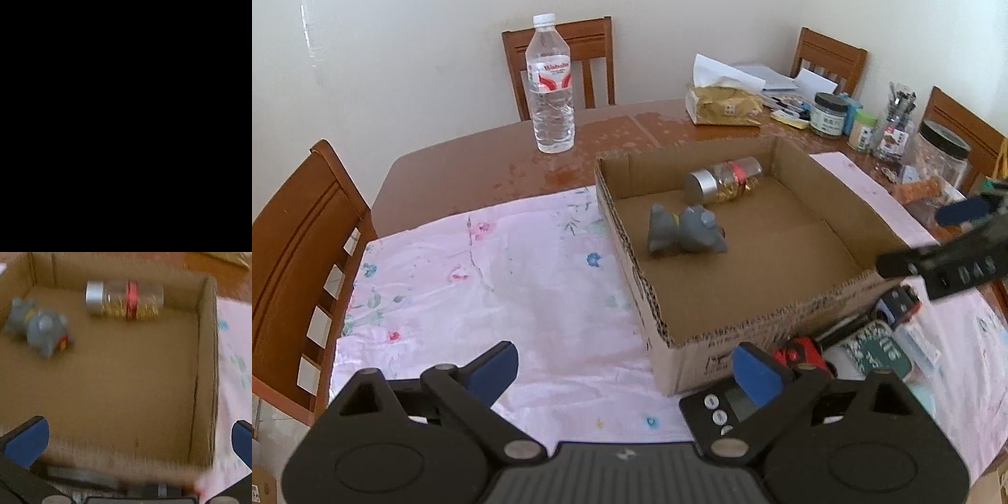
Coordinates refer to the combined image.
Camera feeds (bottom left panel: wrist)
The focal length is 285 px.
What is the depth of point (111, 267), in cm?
34.4
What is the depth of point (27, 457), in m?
0.10
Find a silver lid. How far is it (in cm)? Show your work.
Position in the image: (95, 298)
Edges: (93, 314), (95, 281)
Apparent size = sqrt((95 - 93)**2 + (314 - 281)**2) = 33 px
True size ~ 3.8 cm
Depth = focal length * true size / apparent size = 285 * 3.8 / 33 = 32.8 cm
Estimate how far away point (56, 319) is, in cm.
28.0
